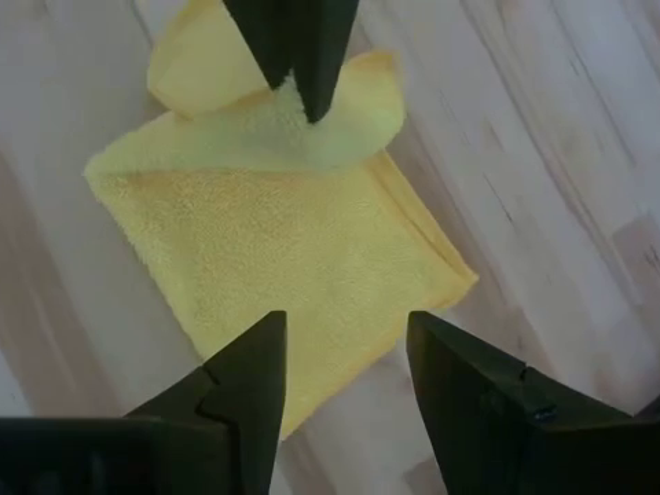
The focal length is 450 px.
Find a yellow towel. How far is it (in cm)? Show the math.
Pixel: (263, 204)
Endpoints: (163, 38), (399, 336)
Apparent span = sqrt((399 - 163)^2 + (336 - 38)^2) = 380 px
Actual span: about 21.2 cm
Distance = focal length * actual span / apparent span = 450 * 21.2 / 380 = 25.1 cm
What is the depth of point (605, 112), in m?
0.32
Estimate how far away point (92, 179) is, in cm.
22.7
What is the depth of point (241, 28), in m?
0.13
